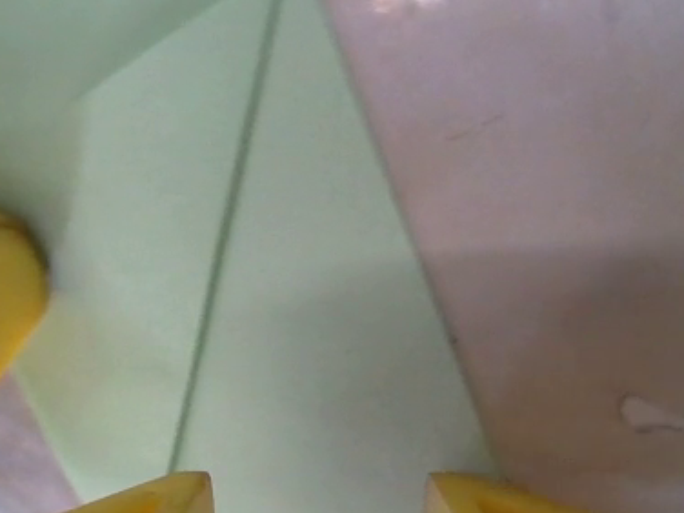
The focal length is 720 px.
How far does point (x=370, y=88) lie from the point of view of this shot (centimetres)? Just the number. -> 7.6
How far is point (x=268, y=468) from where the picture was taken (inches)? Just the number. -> 4.5
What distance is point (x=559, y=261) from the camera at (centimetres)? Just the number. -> 7.3
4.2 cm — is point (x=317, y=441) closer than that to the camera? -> no
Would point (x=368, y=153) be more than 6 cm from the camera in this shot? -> yes
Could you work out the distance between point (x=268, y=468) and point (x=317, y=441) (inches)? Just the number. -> 0.5
